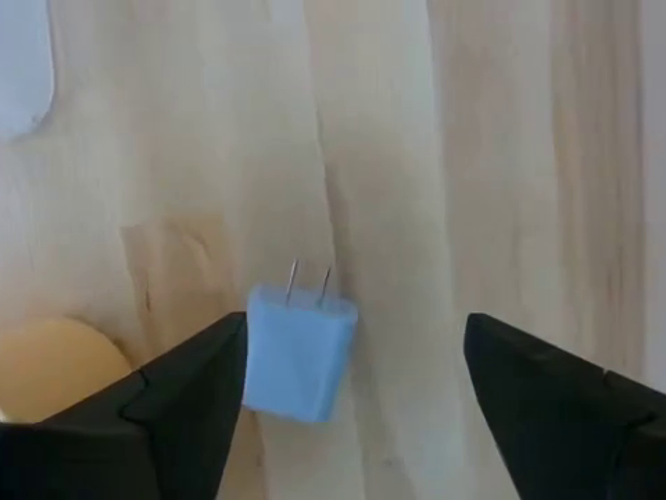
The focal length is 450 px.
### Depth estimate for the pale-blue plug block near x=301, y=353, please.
16.9 cm

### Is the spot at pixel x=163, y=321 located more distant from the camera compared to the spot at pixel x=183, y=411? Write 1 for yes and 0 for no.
1

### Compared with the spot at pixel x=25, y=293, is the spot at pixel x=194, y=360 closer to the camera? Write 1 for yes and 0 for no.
1

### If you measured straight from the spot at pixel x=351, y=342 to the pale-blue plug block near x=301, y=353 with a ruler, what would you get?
3.0 cm

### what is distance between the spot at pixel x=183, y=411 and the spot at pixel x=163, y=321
13.3 cm

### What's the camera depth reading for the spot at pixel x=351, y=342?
19.2 cm

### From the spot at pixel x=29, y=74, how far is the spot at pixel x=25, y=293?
9.0 cm

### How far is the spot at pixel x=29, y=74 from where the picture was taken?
17.1 cm

